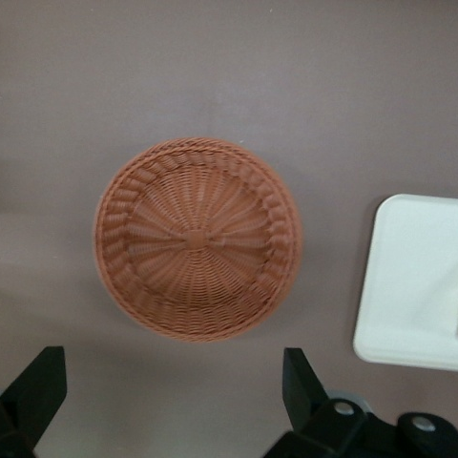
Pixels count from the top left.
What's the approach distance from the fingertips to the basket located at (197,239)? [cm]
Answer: 39.8
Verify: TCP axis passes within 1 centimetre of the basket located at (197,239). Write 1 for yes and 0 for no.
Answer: 0
